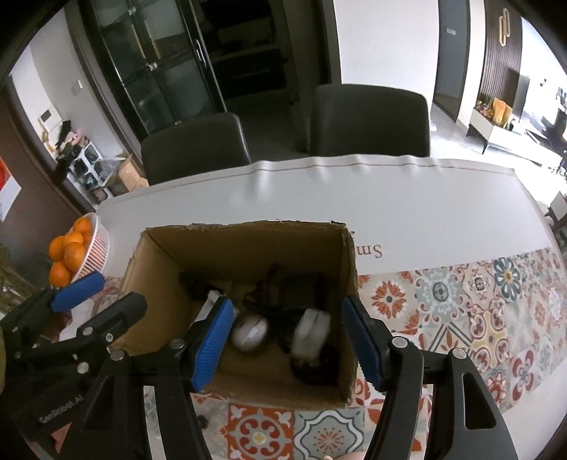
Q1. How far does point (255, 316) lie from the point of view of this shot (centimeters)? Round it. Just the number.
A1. 27

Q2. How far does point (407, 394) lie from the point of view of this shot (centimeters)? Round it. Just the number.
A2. 5

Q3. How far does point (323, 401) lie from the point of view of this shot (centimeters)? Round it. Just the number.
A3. 11

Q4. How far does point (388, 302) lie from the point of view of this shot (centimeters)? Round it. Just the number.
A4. 28

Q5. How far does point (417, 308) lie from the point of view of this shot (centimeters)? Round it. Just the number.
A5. 27

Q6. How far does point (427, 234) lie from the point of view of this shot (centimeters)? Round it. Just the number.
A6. 33

